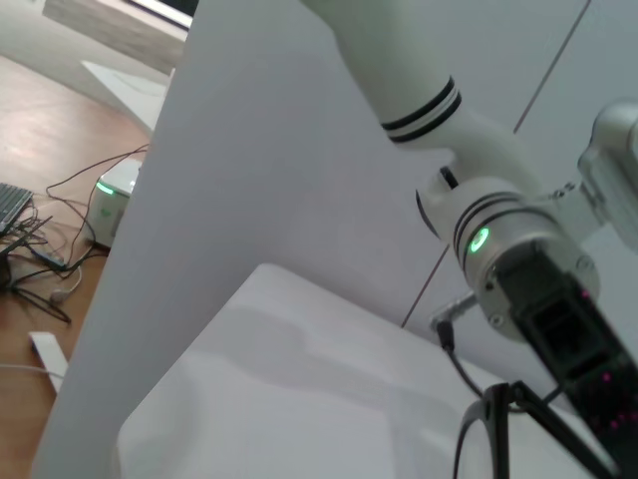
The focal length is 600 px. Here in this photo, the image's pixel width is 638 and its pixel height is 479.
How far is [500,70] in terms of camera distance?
65.1cm

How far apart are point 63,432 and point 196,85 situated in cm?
51.6

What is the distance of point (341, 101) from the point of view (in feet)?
2.232

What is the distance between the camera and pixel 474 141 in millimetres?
460

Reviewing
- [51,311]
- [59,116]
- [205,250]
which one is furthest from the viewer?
[59,116]

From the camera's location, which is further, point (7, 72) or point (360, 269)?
point (7, 72)

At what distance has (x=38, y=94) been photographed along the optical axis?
2.493 metres

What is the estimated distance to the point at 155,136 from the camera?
71.9 centimetres

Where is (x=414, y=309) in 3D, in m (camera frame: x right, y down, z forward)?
(0.109, 0.084, 0.744)

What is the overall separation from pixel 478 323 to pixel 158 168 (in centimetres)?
43.2

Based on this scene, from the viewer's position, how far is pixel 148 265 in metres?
0.763

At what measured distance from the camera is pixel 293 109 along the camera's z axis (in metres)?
0.689

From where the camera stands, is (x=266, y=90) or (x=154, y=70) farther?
(x=154, y=70)

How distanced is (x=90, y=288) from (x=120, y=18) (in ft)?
7.857

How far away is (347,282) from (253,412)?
0.311 m

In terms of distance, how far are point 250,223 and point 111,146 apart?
6.073ft

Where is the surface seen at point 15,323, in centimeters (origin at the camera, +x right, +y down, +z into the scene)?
(-66.1, 17.5, 130.0)

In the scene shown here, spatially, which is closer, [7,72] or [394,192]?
[394,192]

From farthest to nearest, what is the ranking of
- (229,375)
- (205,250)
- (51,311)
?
(51,311), (205,250), (229,375)

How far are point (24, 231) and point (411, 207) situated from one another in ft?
4.094

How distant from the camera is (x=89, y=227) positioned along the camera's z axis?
1698 millimetres

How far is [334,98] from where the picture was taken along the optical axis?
680 mm

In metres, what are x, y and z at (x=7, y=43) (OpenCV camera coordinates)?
(-1.470, -0.917, 2.812)
